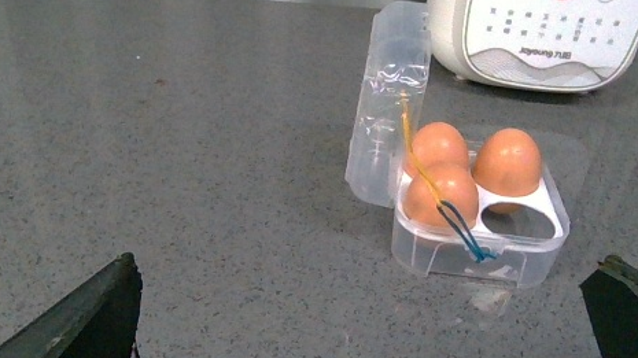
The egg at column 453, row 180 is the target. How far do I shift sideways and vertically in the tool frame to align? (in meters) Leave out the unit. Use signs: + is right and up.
(0.070, -0.094)
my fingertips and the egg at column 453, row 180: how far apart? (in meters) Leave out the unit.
0.218
